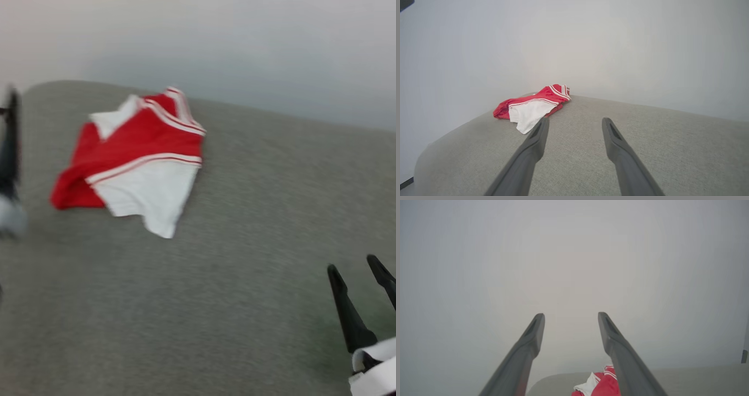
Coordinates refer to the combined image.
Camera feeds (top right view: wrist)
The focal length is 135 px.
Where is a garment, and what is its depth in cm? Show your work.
Location: (534, 108)
Endpoints: (508, 119), (570, 98)
Size in the image = √((570 - 508)² + (119 - 98)²) = 65 px
True size ≈ 20.5 cm
Depth = focal length × true size / size in the image = 135 × 20.5 / 65 = 42.6 cm
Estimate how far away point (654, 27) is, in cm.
43.9
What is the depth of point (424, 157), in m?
0.37
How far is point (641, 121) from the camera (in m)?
0.31
